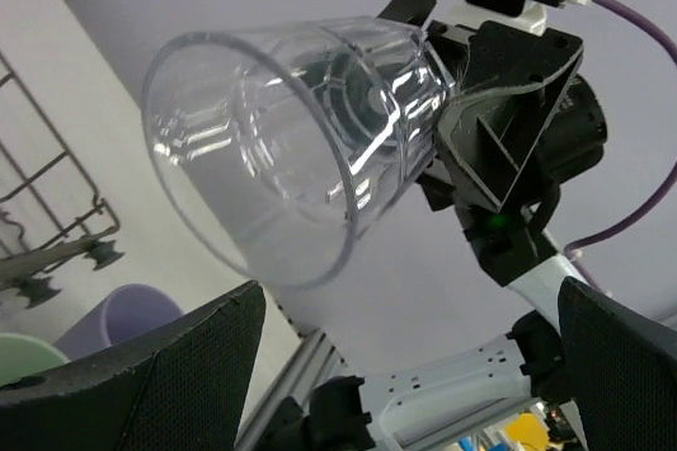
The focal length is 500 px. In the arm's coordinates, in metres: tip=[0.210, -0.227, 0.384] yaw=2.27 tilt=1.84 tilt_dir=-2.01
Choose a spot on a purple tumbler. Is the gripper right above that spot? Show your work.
Purple tumbler: pixel (134, 310)
Where the gripper would land: below the image
Offset right in the image: about -0.012 m
Offset up in the image: about 0.226 m
Image right, in the arm's axes = (cos(yaw), sin(yaw)) = (cos(2.27), sin(2.27)) = (-0.644, 0.765)
Image up, in the arm's axes = (-sin(yaw), cos(yaw)) = (-0.765, -0.644)
Move = offset right * image right + offset up * image up = -0.012 * (-0.644, 0.765) + 0.226 * (-0.765, -0.644) = (-0.165, -0.155) m
Goal = tip + move = (0.210, -0.227) + (-0.165, -0.155) = (0.045, -0.382) m
Distance to move = sqrt((-0.165)^2 + (-0.155)^2) = 0.226 m
Lined up (within 0.02 m)? 0.226 >= 0.02, so no
